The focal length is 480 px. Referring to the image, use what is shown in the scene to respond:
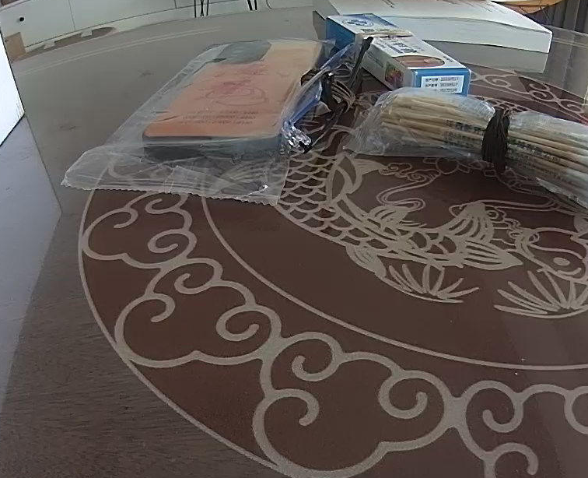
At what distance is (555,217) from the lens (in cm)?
19.2

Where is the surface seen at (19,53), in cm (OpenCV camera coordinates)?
(-158.5, -118.8, 233.4)

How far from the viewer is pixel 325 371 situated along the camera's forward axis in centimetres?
13.6

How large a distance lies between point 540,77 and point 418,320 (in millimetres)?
293

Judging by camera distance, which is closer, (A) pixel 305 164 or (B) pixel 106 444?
(B) pixel 106 444

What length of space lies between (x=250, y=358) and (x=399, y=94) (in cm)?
15.2

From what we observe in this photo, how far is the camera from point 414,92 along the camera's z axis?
8.78 inches

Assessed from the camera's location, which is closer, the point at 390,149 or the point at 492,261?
the point at 492,261

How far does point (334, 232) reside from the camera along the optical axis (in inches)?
7.25

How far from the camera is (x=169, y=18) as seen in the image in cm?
246.5

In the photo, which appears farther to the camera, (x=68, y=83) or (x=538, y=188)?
(x=68, y=83)

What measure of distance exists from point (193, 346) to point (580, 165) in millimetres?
166

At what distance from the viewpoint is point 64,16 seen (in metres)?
2.342

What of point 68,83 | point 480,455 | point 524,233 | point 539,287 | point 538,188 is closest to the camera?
point 480,455

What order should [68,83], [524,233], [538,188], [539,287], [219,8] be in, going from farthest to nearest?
1. [219,8]
2. [68,83]
3. [538,188]
4. [524,233]
5. [539,287]

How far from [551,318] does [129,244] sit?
0.162 metres

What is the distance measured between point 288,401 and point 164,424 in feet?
0.119

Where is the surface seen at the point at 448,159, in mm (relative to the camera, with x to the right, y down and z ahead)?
(74, -42, 226)

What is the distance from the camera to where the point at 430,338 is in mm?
144

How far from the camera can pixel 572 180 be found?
0.174 metres

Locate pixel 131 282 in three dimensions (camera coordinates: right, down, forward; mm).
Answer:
(-60, 14, 169)

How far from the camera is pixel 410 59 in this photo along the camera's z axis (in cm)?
27.3

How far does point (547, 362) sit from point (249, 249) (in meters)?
0.113
